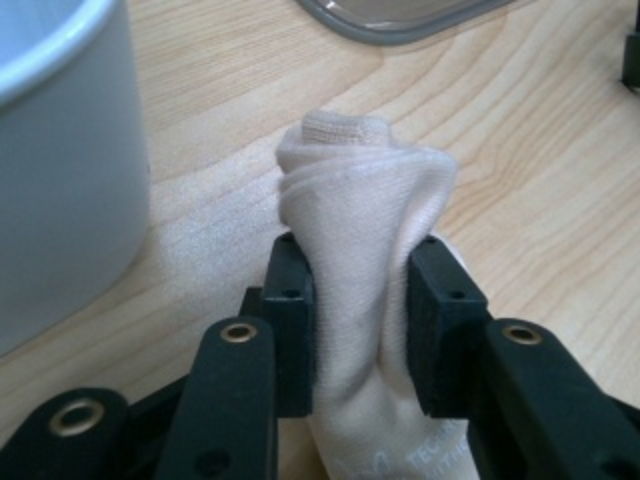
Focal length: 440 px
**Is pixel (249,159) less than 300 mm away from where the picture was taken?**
Yes.

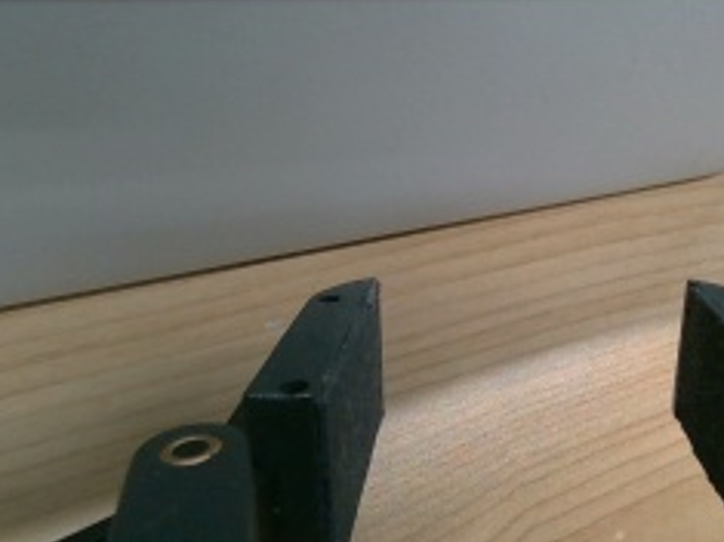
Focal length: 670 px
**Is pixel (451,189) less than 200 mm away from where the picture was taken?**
Yes.

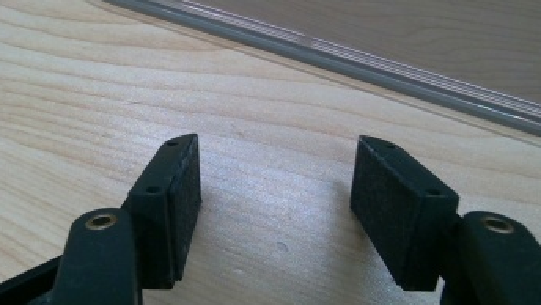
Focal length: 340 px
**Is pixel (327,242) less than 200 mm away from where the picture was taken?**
Yes.

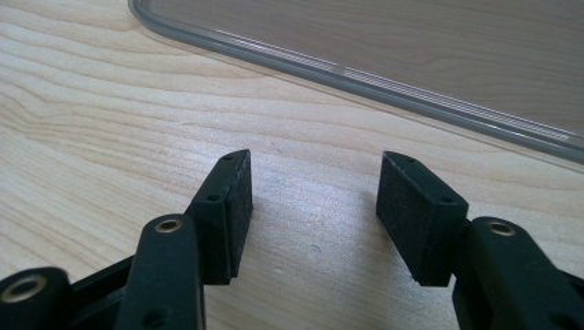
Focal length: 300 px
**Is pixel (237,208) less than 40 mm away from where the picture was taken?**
No.

